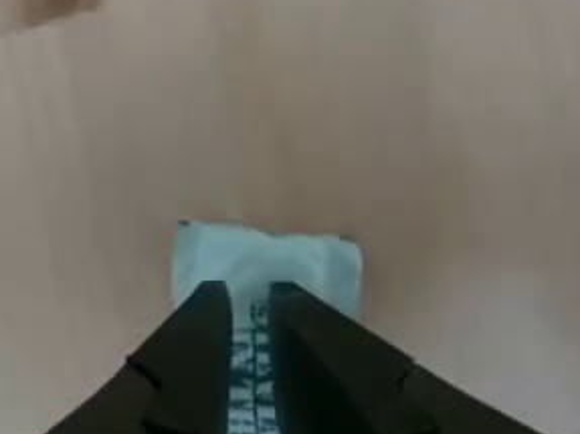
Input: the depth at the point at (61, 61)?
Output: 112 millimetres
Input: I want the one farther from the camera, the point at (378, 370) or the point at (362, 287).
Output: The point at (362, 287)
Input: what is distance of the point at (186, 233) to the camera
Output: 119 millimetres
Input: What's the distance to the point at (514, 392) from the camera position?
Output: 123 millimetres
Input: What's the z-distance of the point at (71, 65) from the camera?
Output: 112 millimetres
